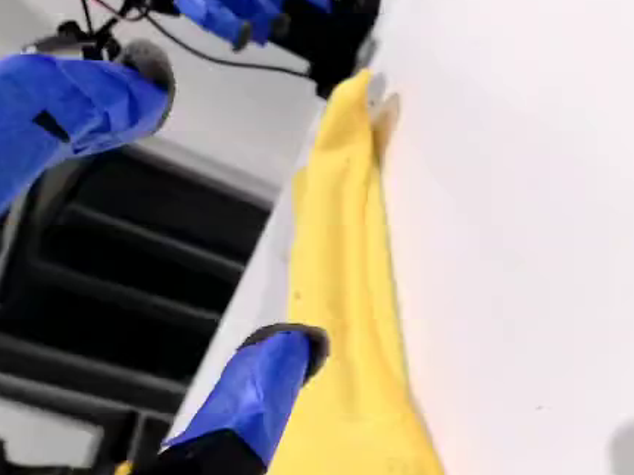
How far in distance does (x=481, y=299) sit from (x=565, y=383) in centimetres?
4.9

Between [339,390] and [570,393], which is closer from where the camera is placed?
[570,393]

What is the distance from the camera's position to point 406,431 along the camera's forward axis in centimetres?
22.6

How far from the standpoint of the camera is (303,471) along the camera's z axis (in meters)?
0.290

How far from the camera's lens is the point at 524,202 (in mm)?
200

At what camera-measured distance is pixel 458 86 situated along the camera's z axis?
0.261 m

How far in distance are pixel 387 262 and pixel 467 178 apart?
60 millimetres

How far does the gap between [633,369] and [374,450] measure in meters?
0.117

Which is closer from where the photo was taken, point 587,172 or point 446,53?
point 587,172

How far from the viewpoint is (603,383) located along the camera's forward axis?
0.152 metres

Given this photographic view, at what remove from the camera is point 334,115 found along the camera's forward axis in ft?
1.065

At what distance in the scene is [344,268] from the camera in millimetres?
300

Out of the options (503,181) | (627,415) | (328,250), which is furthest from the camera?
(328,250)

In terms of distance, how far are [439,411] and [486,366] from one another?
2.7 centimetres

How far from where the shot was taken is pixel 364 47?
38.1cm

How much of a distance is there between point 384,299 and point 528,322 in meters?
0.094

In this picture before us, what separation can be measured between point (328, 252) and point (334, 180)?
0.038 meters

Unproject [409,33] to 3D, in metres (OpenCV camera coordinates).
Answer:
(0.045, -0.098, 0.325)

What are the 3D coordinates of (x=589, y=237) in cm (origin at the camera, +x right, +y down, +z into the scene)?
(7.1, 0.0, 17.0)

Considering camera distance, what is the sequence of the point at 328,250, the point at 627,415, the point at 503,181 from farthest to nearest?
the point at 328,250
the point at 503,181
the point at 627,415

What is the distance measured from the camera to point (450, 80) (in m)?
0.270

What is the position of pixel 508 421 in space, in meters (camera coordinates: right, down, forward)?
(0.053, 0.051, 0.180)

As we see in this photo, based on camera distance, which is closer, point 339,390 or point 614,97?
point 614,97
